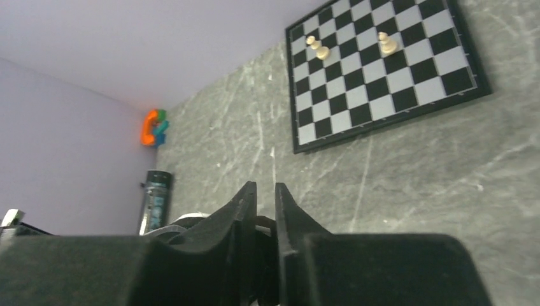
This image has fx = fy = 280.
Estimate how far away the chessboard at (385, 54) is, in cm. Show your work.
Physical span ~ 31.3 cm
Edges: (289, 84), (467, 29)
Span in the image = sqrt((467 - 289)**2 + (84 - 29)**2) = 186 px
Distance from the camera = focal length * physical span / span in the image = 280 * 31.3 / 186 = 47.1 cm
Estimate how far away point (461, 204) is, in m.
0.361
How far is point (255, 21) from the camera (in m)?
0.633
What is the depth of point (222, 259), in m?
0.061
